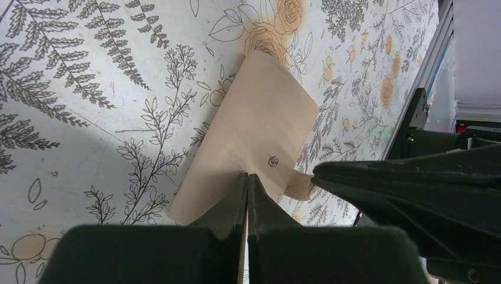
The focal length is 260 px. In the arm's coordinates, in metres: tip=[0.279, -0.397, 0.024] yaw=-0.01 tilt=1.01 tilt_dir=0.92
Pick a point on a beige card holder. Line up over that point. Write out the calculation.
Beige card holder: pixel (263, 121)
Going straight down, the gripper lands at: (230, 171)
Gap right in the picture ≈ 0.013 m
Gap up in the picture ≈ 0.032 m
Picture right, in the arm's axes = (cos(yaw), sin(yaw)) = (cos(-0.01), sin(-0.01)) = (1.000, -0.010)
Picture up, in the arm's axes = (-sin(yaw), cos(yaw)) = (0.010, 1.000)
Move = gap right × picture right + gap up × picture up = 0.013 × (1.000, -0.010) + 0.032 × (0.010, 1.000) = (0.013, 0.032) m
Target = tip + move = (0.279, -0.397) + (0.013, 0.032) = (0.292, -0.365) m
Distance to move = √(0.013² + 0.032²) = 0.035 m
Already lined up (within 0.02 m)? 0.035 ≥ 0.02, so no
